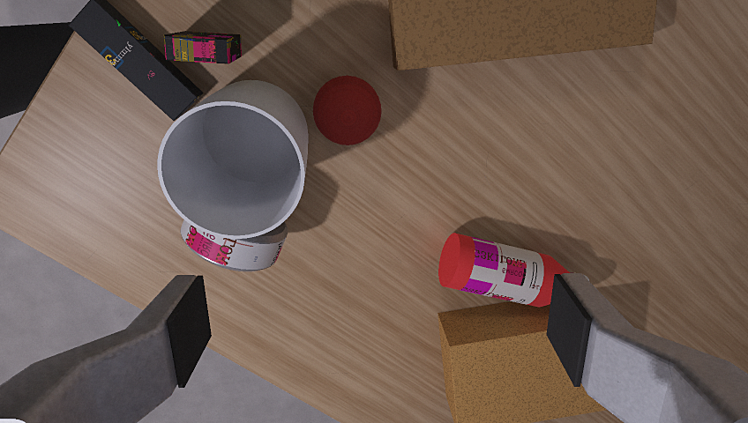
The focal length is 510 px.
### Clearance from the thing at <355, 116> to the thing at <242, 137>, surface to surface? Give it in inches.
0.3 in

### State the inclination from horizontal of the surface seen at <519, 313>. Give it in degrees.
90 deg

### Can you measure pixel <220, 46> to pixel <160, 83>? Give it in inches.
3.0 in

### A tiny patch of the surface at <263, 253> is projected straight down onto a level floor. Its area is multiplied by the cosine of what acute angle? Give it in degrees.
41 deg

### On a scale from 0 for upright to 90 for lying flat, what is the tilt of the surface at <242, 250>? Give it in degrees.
75 deg

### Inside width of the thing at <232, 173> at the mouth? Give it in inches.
3.6 in

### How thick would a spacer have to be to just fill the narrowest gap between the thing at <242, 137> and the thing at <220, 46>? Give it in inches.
0.7 in

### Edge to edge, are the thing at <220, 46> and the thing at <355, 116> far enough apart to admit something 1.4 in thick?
yep

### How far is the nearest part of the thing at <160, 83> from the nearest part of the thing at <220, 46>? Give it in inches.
0.6 in

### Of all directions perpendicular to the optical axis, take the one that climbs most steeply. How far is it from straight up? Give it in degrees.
67 deg

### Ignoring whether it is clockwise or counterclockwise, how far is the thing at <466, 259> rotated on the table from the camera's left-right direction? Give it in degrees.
16 deg

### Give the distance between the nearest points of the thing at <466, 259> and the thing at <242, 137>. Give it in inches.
6.2 in

